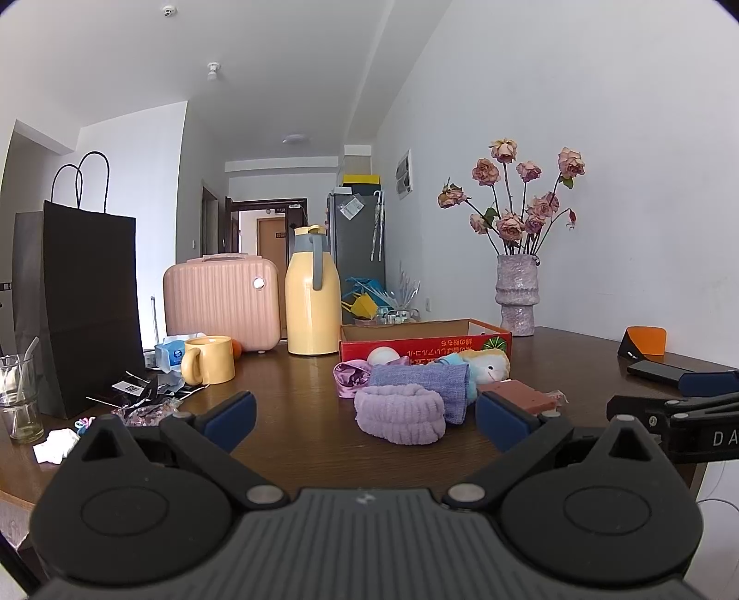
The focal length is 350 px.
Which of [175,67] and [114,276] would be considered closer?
[114,276]

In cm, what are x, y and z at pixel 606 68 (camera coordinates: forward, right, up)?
(62.5, 68.7, 69.1)

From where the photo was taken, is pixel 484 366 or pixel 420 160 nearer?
pixel 484 366

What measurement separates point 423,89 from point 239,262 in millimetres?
2085

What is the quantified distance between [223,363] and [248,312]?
24.2cm

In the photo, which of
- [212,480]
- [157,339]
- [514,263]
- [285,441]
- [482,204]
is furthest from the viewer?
[157,339]

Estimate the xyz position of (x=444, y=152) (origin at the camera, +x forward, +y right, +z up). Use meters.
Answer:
(1.917, 0.464, 0.946)

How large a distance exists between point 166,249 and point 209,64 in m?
1.657

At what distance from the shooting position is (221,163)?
13.839 ft

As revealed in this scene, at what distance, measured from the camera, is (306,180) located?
4977 millimetres

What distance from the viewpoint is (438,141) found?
1.965 metres

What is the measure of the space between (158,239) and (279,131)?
2.007 m

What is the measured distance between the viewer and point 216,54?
1.953m

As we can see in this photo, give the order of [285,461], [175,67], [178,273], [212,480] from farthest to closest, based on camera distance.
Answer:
1. [175,67]
2. [178,273]
3. [285,461]
4. [212,480]

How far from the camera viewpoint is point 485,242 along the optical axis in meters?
1.550

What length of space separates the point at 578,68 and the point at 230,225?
15.010 feet

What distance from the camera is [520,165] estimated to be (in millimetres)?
776

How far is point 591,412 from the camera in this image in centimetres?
37.9

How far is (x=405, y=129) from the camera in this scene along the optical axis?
2.596m

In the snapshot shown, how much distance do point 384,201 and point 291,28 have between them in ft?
6.594

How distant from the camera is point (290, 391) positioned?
558 mm

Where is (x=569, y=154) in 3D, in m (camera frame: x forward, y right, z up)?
(0.731, 0.531, 0.404)
